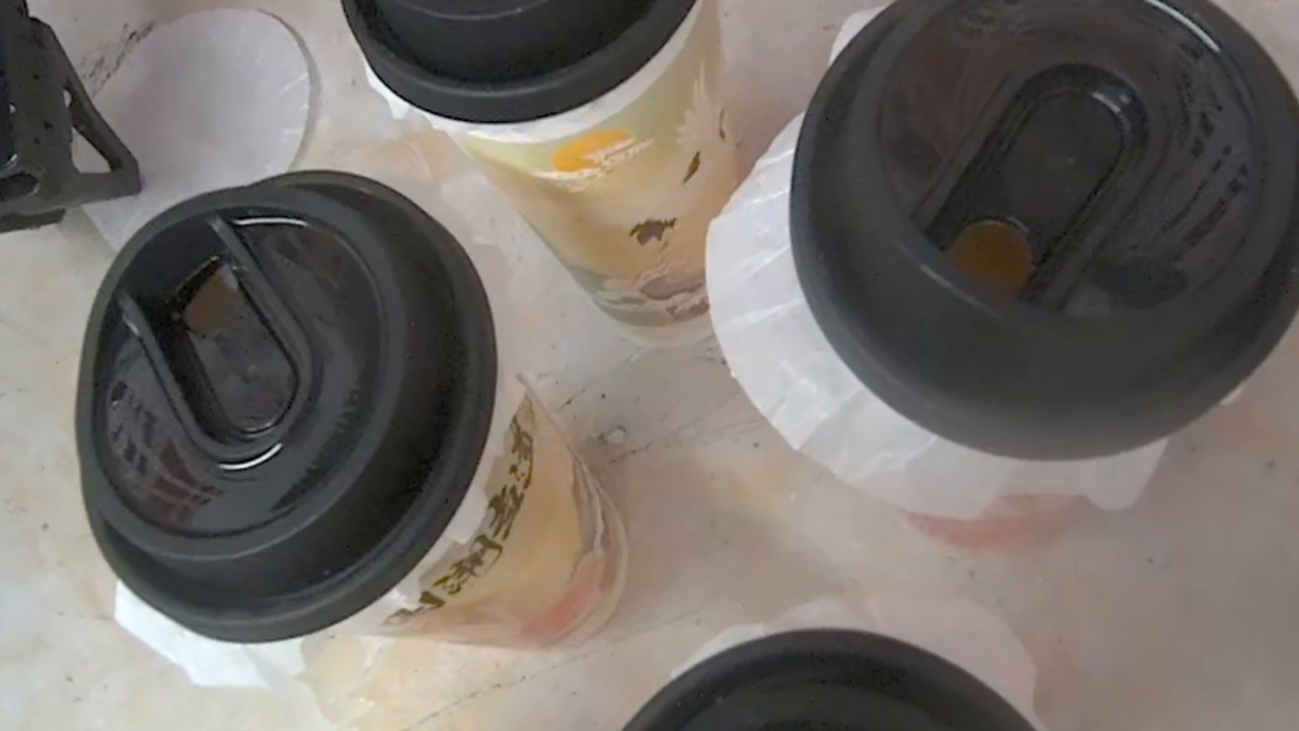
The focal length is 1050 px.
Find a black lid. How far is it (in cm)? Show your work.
Pixel: (1060, 192)
Endpoints: (869, 388), (1234, 23)
Size in pixels = sqrt((1234 - 869)^2 + (388 - 23)^2) = 516 px
True size: about 8.3 cm
Distance from the camera = focal length * true size / size in pixels = 1050 * 8.3 / 516 = 16.9 cm
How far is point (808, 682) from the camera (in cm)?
16.3
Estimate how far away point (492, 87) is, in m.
0.224
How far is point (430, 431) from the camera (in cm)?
19.7
